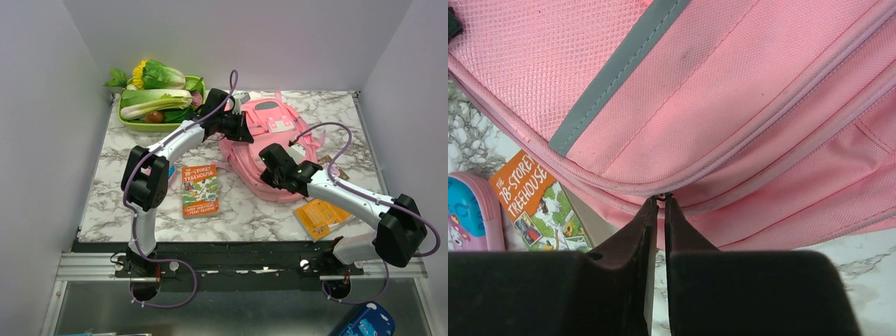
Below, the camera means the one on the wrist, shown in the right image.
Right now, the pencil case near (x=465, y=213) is 34.6 centimetres from the gripper tips.
